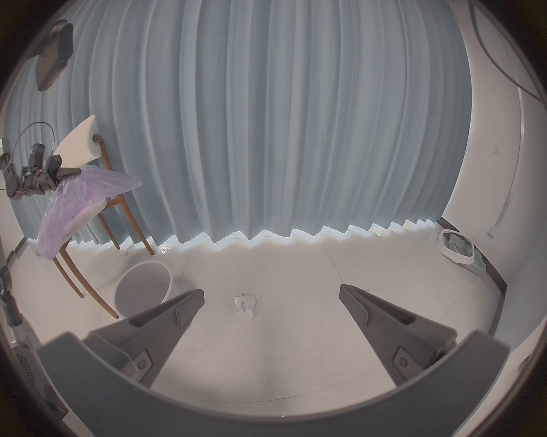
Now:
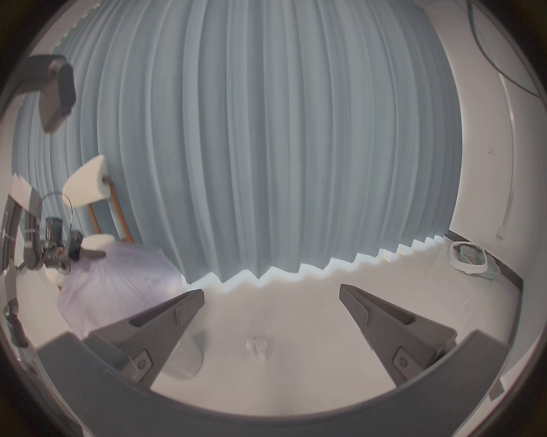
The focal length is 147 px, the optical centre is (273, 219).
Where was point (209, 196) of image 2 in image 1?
[204, 152]
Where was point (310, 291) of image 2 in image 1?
[299, 255]
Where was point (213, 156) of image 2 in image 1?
[210, 110]
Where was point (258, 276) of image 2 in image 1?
[249, 238]
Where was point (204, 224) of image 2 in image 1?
[197, 180]
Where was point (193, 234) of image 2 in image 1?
[186, 192]
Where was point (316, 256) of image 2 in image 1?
[308, 222]
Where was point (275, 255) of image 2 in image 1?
[268, 217]
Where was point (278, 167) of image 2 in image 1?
[278, 125]
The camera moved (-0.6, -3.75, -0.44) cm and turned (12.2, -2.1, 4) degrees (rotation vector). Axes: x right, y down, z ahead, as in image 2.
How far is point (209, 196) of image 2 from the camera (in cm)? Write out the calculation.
In image 1: (204, 152)
Lens distortion: too large to triangulate
Depth ≈ 61.2 cm
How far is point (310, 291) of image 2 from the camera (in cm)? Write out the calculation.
In image 1: (299, 255)
Lens distortion: too large to triangulate
Depth ≈ 73.1 cm
